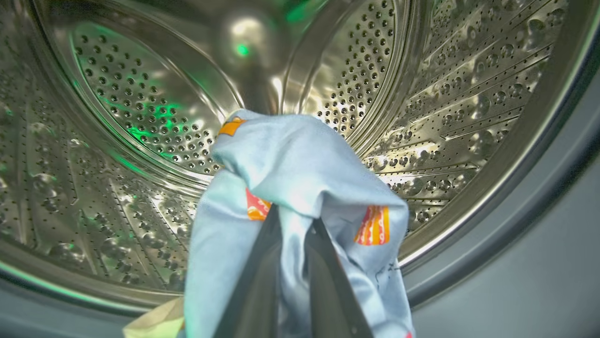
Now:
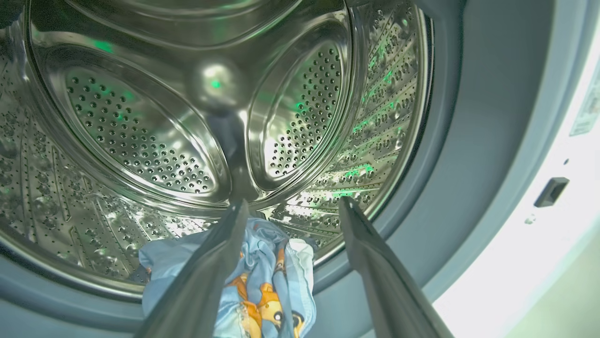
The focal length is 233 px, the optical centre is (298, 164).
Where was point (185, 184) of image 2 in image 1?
[209, 166]
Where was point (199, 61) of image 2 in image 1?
[228, 13]
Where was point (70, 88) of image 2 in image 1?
[78, 49]
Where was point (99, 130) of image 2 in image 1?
[113, 100]
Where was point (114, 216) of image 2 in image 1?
[130, 199]
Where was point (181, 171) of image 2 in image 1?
[204, 150]
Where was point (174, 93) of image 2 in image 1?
[197, 54]
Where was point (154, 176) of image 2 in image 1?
[175, 156]
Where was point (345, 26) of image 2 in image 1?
out of view
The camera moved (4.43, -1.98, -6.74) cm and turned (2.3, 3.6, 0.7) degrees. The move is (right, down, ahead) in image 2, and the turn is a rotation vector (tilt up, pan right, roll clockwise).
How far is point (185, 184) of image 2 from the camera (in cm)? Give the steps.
Same point in image 1: (209, 166)
Lens distortion: small
With the camera's turn undone = (209, 166) rotated by (-2.3, -3.6, -0.7) degrees = (192, 177)
Parallax in x = 192 - 185 = 7 px, too small to triangulate
Depth by eye ≈ 47.2 cm
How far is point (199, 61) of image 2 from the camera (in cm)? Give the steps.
Same point in image 1: (228, 13)
Lens distortion: small
With the camera's turn undone = (228, 13) rotated by (-2.3, -3.6, -0.7) degrees = (212, 24)
Parallax in y = 24 - 61 = -37 px
Pixels from centre = 24 - 164 = -140 px
Depth = (focal length · move down - pixels from centre · move ahead) / parallax = (233 · (-1.98) - (-140) · (-6.74)) / (-37) = (-461.34 - 943.6) / (-37) = -1404.94 / (-37) = 38.0 cm
